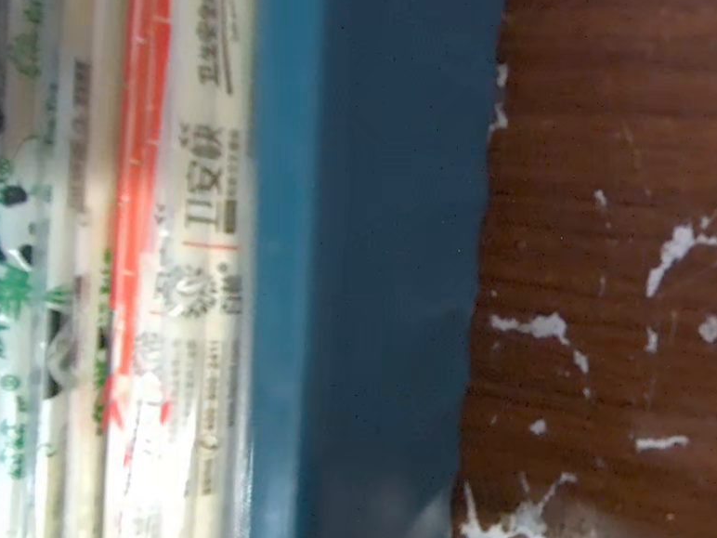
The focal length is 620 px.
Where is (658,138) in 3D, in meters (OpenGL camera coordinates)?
(0.055, 0.023, -0.106)

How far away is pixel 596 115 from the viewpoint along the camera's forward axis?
112mm

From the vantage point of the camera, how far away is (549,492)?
12.3 cm

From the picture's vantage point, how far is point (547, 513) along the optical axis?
123 mm

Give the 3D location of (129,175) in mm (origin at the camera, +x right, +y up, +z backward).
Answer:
(-38, 15, -130)

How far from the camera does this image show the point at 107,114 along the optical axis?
13.7 cm

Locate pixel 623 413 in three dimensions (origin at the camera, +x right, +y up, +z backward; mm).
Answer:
(51, -27, -113)

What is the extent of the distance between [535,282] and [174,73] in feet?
0.239

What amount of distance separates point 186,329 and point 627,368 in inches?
3.30

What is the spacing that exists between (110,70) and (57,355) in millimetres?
54

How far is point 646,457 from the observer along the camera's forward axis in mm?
111

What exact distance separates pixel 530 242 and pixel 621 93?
3.2cm

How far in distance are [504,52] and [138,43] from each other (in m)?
0.065

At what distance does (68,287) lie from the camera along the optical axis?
0.147 m

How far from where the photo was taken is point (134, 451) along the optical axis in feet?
0.449

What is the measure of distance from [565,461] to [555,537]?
0.016 m

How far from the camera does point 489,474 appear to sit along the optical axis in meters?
0.130

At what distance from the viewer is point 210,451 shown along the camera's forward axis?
13.4 centimetres
